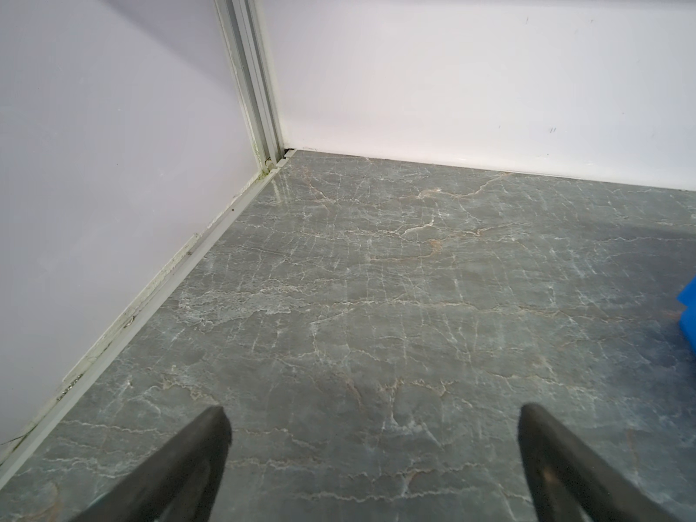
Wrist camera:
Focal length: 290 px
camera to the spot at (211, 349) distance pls 229 millimetres or so.
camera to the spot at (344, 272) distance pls 273 millimetres or so.
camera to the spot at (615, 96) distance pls 318 millimetres or so.
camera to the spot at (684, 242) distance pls 265 millimetres or so.
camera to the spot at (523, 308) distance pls 230 millimetres or so.
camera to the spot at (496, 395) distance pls 188 millimetres or so.
